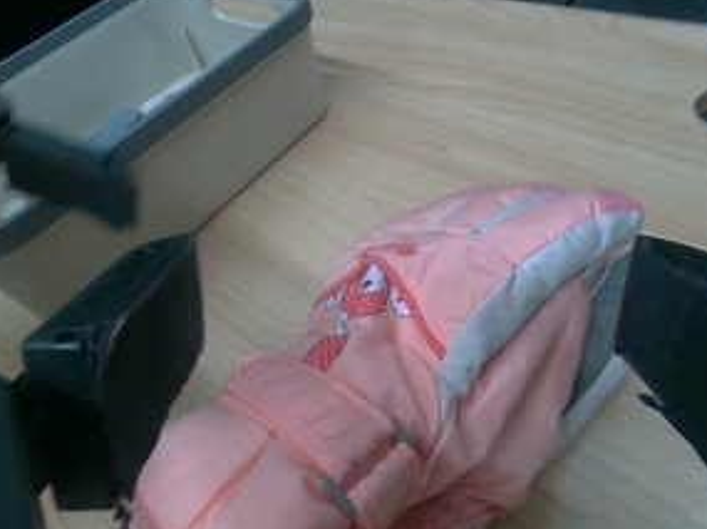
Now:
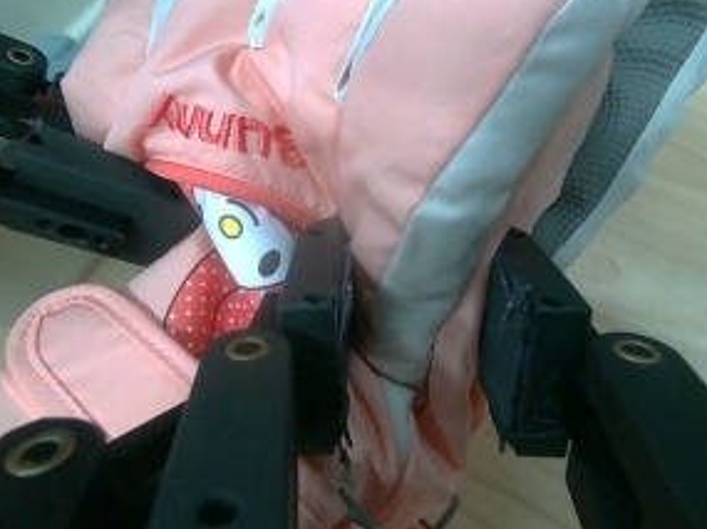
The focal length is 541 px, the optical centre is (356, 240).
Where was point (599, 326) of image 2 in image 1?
hidden
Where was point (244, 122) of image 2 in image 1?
moved
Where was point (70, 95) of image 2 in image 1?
moved
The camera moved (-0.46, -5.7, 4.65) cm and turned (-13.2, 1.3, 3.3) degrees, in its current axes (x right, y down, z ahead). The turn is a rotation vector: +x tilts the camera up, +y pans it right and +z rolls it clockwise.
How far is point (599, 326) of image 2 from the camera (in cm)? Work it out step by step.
Match in image 1: hidden, so can't triangulate
Estimated depth ~ 20.9 cm
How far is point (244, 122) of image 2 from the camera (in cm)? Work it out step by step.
Match in image 1: it moved, so can't triangulate
Estimated depth ~ 8.3 cm
